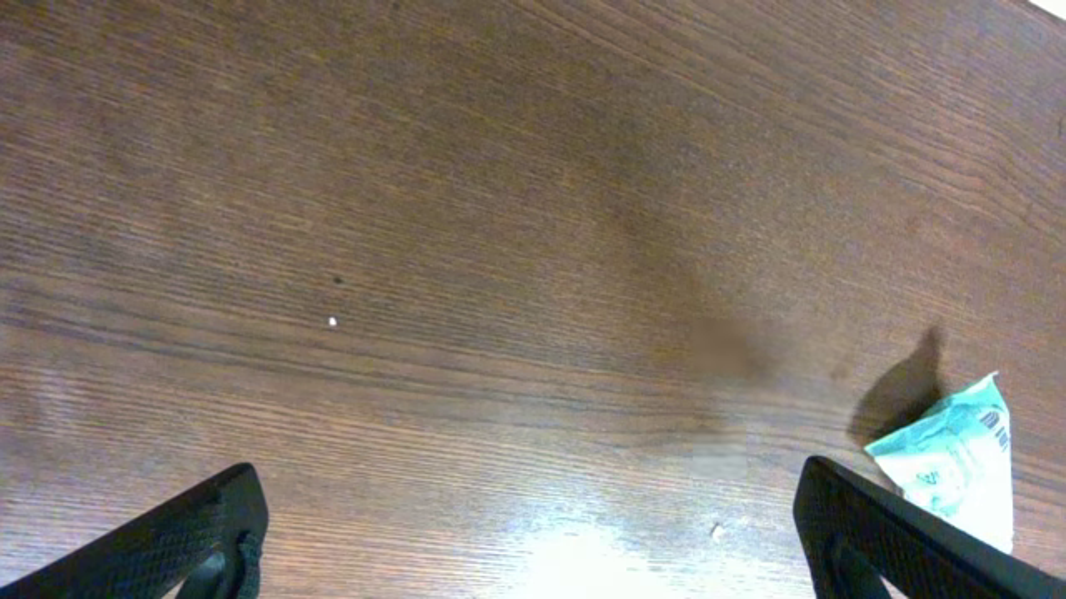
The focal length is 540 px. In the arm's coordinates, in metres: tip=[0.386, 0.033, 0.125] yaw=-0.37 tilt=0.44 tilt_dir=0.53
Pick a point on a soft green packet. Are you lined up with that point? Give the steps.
Soft green packet: pixel (941, 456)
Where the gripper would land: (438, 342)
Gap right in the picture ≈ 0.266 m
Gap up in the picture ≈ -0.070 m
Picture right, in the arm's axes = (cos(yaw), sin(yaw)) = (cos(-0.37), sin(-0.37)) = (0.932, -0.362)
Picture up, in the arm's axes = (-sin(yaw), cos(yaw)) = (0.362, 0.932)
Move = gap right × picture right + gap up × picture up = 0.266 × (0.932, -0.362) + (-0.070) × (0.362, 0.932) = (0.223, -0.162) m
New position = tip + move = (0.386, 0.033) + (0.223, -0.162) = (0.609, -0.129) m
Distance to move = √(0.223² + (-0.162)²) = 0.276 m
Lined up (within 0.02 m)? 0.276 ≥ 0.02, so no
